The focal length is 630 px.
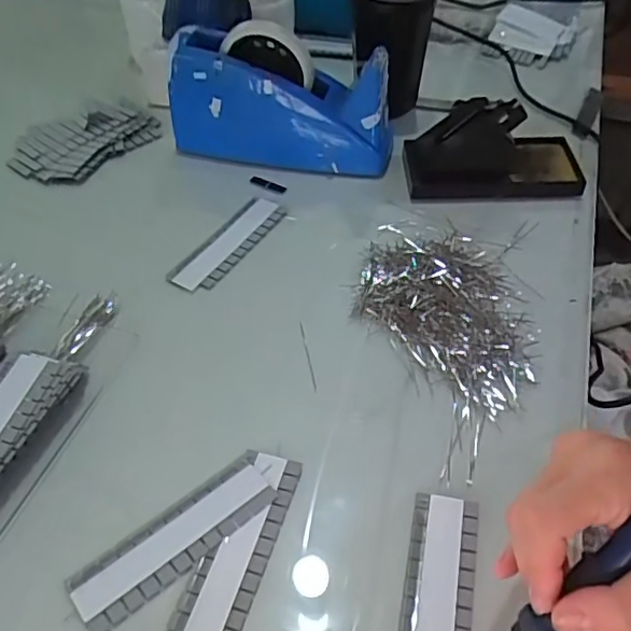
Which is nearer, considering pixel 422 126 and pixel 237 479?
pixel 237 479

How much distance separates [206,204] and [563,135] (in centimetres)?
37.3

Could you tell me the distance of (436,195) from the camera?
592 mm

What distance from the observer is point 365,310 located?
0.494 meters

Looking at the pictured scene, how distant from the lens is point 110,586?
1.169ft

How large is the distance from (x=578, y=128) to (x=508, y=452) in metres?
0.423

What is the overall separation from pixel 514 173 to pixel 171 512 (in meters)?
0.433

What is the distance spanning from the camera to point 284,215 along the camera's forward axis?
0.573 meters

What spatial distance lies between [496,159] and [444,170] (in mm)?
52

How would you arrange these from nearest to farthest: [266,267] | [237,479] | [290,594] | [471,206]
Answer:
1. [290,594]
2. [237,479]
3. [266,267]
4. [471,206]

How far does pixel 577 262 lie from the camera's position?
0.528 metres

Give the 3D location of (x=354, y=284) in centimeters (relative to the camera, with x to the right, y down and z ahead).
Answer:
(3.2, -2.5, 51.4)

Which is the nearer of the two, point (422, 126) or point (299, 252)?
point (299, 252)

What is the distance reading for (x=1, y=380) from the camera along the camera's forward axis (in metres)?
0.416

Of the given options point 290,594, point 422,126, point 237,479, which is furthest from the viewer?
point 422,126

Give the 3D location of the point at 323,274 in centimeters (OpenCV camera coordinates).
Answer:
(0.7, -3.5, 52.3)

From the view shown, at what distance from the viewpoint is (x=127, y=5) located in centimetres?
68.0

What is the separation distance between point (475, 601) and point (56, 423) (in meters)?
0.291

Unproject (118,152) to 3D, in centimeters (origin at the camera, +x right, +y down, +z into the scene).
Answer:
(-19.7, -16.4, 62.9)

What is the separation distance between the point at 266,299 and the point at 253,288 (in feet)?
0.056

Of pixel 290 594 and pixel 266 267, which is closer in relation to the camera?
pixel 290 594

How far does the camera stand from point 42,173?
23.82 inches

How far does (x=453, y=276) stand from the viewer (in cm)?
51.7
